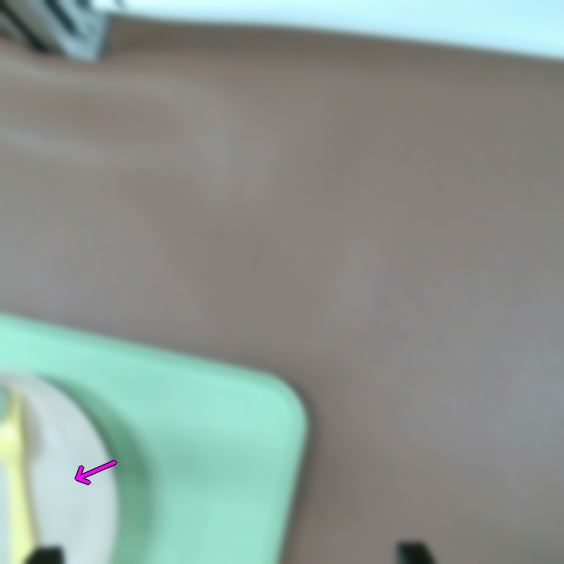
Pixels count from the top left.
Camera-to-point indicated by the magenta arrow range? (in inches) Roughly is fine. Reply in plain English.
The camera sees the point indicated by the magenta arrow at a depth of 16in.
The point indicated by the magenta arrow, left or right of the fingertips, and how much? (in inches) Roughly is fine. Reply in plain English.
Laterally, the point indicated by the magenta arrow lies away from the gripper tips by 5in left.
